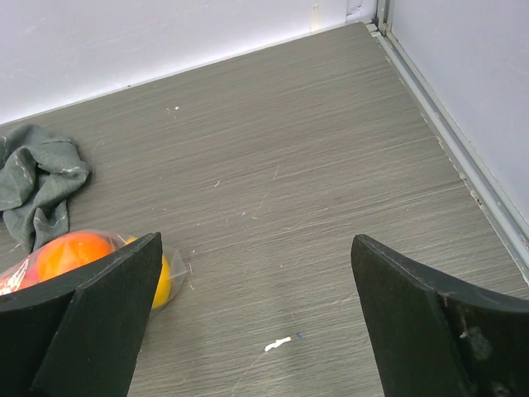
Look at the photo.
Depth-wise, along the approach, the orange near (74, 250) lies in front of the fingers by 8.7 centimeters.
The TCP must translate sideways to align with the orange near (74, 250), by 18.2 centimeters to the left.
